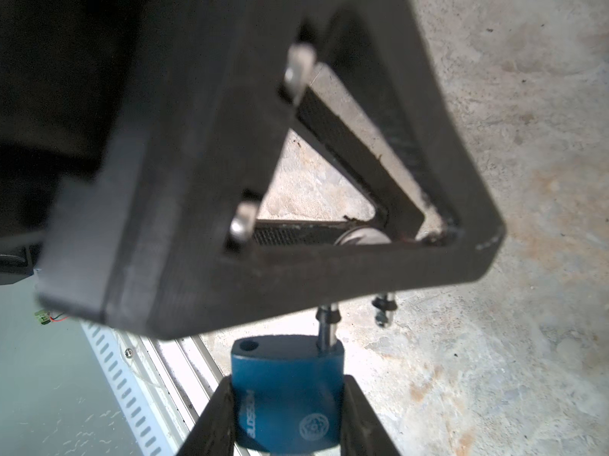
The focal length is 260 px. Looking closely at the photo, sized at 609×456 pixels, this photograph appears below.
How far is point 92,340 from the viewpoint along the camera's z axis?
0.28 meters

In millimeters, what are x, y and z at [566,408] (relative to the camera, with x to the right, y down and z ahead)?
(162, 105, 168)

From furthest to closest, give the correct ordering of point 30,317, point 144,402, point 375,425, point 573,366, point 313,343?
point 30,317 → point 144,402 → point 573,366 → point 313,343 → point 375,425

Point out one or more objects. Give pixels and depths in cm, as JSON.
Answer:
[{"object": "blue padlock", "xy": [285, 379], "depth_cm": 7.7}]

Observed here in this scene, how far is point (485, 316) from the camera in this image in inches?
7.18

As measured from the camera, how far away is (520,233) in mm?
181

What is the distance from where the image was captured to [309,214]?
0.22 meters

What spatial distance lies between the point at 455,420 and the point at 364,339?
7.7 centimetres

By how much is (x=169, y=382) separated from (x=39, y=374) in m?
0.23

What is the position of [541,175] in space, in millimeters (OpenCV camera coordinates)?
(149, -31, 181)

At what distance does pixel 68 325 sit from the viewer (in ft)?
0.94

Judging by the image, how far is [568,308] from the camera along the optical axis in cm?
17.2

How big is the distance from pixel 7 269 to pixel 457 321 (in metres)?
0.35

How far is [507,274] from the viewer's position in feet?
0.59

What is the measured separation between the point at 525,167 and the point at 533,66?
60 millimetres

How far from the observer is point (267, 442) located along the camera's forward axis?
0.08m

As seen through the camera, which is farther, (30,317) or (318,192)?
(30,317)

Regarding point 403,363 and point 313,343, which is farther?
point 403,363
